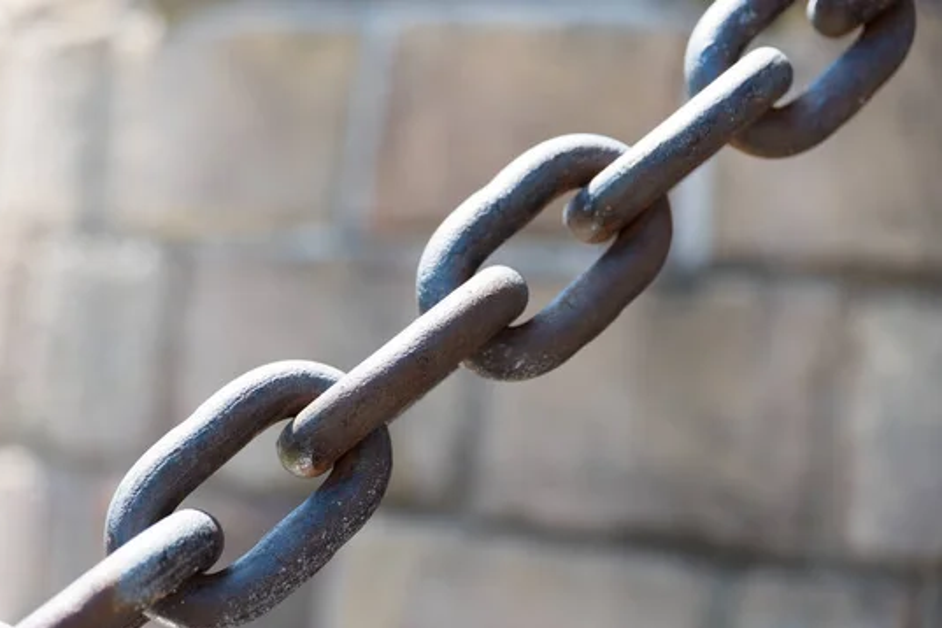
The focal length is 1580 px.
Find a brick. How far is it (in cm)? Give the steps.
Location: (679, 421)
Edge pixels: (479, 481), (830, 376)
Size in the image = √((830 - 479)² + (481 - 376)²) = 366 px
Real size ≈ 27.0 cm
Distance from the camera = focal length × real size / size in the image = 1580 × 27.0 / 366 = 116.6 cm
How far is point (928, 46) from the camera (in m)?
1.141
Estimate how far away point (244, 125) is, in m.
1.266
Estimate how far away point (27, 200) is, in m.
1.332
